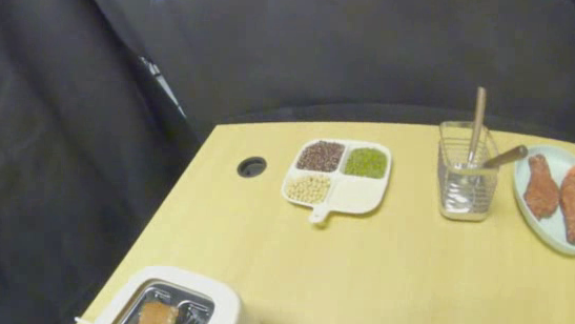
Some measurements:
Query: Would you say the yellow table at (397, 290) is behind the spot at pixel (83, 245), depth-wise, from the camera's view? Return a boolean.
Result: False
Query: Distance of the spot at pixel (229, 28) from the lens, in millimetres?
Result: About 628 millimetres from the camera.
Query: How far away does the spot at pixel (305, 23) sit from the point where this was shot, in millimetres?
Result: It's roughly 592 millimetres from the lens.
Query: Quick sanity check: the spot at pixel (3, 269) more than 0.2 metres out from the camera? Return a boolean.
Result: True
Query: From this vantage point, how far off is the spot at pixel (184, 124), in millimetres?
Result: 806 millimetres or so.
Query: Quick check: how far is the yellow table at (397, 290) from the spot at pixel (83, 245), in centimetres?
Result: About 59.8 centimetres, straight-line.
